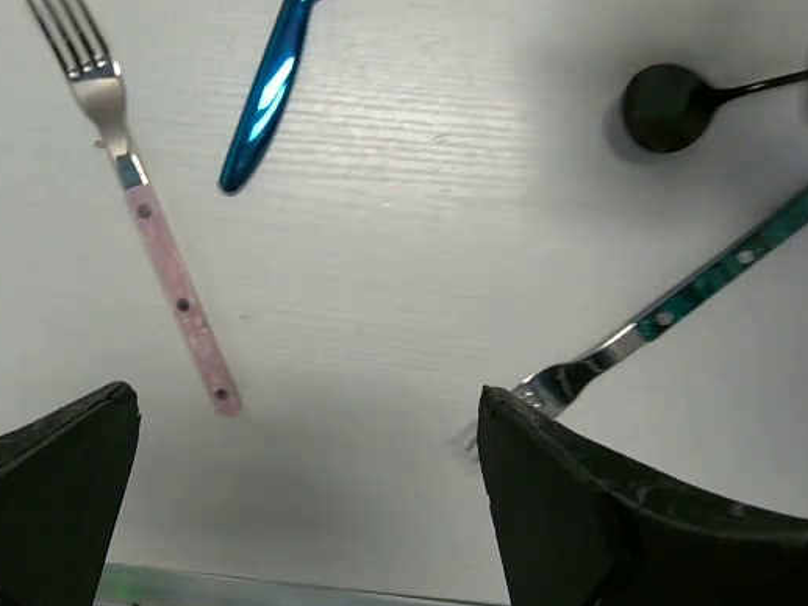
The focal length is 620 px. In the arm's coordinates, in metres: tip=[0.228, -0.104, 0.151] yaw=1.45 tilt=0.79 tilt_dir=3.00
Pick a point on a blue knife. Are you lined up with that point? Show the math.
Blue knife: pixel (271, 81)
Where the gripper would land if lowered straight down: (311, 336)
Gap right in the picture ≈ -0.018 m
Gap up in the picture ≈ 0.117 m
Picture right, in the arm's axes = (cos(yaw), sin(yaw)) = (cos(1.45), sin(1.45)) = (0.121, 0.993)
Picture up, in the arm's axes = (-sin(yaw), cos(yaw)) = (-0.993, 0.121)
Move = gap right · picture right + gap up · picture up = -0.018 · (0.121, 0.993) + 0.117 · (-0.993, 0.121) = (-0.118, -0.004) m
Goal = tip + move = (0.228, -0.104) + (-0.118, -0.004) = (0.110, -0.108) m
Distance to move = √((-0.118)² + (-0.004)²) = 0.118 m
Lined up (within 0.02 m)? 0.118 ≥ 0.02, so no
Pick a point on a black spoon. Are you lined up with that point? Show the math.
Black spoon: pixel (671, 105)
Where the gripper would land if lowered straight down: (311, 336)
Gap right in the picture ≈ 0.154 m
Gap up in the picture ≈ 0.102 m
Picture right, in the arm's axes = (cos(yaw), sin(yaw)) = (cos(1.45), sin(1.45)) = (0.121, 0.993)
Picture up, in the arm's axes = (-sin(yaw), cos(yaw)) = (-0.993, 0.121)
Move = gap right · picture right + gap up · picture up = 0.154 · (0.121, 0.993) + 0.102 · (-0.993, 0.121) = (-0.083, 0.165) m
Goal = tip + move = (0.228, -0.104) + (-0.083, 0.165) = (0.145, 0.061) m
Distance to move = √((-0.083)² + 0.165²) = 0.185 m
Lined up (within 0.02 m)? 0.185 ≥ 0.02, so no
